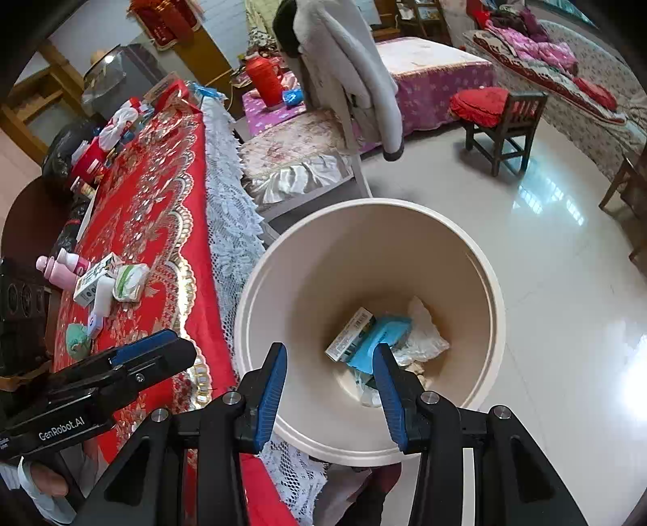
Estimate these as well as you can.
> Between the white box at pixel x=349, y=334 and the bin at pixel x=497, y=291, what's the distance?
A: 28 centimeters
B: 17 centimeters
A
> Is the blue packet at pixel x=388, y=329 more distant from the camera than 20 centimeters?
A: No
B: Yes
B
> How long would a straight line from the tissue pack at pixel x=129, y=281 to the red cushion at pixel x=478, y=106 be?
A: 132 centimeters
B: 77 centimeters
C: 45 centimeters
D: 227 centimeters
A
> How far off is the bin at pixel x=497, y=291 from whoever took this picture?
A: 8 centimeters
B: 18 centimeters
B
> Depth to the tissue pack at pixel x=129, y=281, please.
A: 51 centimeters
B: 27 centimeters
B
> I'd like the distance from the camera to the red cushion at pixel x=478, y=106.
A: 124 centimeters
B: 212 centimeters
C: 361 centimeters
D: 73 centimeters
D
